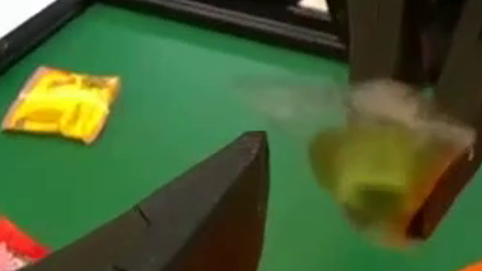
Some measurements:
Input: What's the grasp width for the yellow packet at pixel column 64, row 101?
Output: ~7.3 cm.
Input: Where along the depth axis is the candy packet at pixel column 383, row 142, counting from the camera?
Output: ~11.6 cm.
